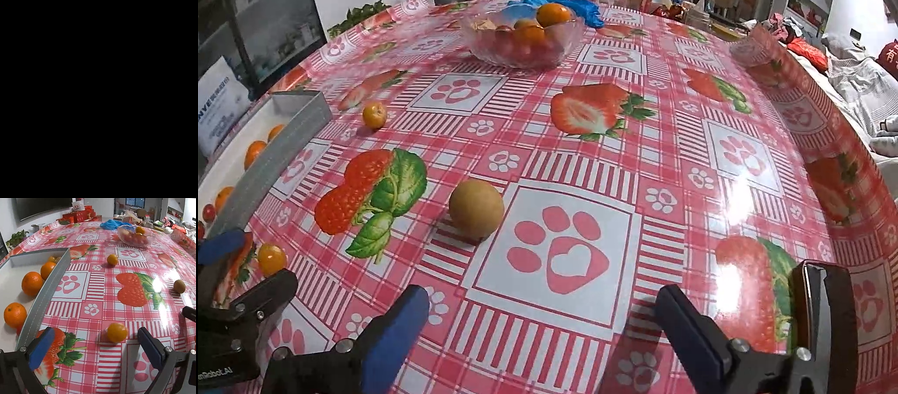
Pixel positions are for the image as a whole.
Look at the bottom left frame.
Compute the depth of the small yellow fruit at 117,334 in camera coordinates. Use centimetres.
9.8 cm
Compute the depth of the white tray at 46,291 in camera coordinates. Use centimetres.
12.5 cm
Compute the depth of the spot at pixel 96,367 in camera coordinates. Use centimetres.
9.0 cm
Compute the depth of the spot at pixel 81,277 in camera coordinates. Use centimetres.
17.8 cm
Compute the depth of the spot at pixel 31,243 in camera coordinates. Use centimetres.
30.8 cm
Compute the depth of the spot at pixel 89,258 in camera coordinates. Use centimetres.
22.0 cm
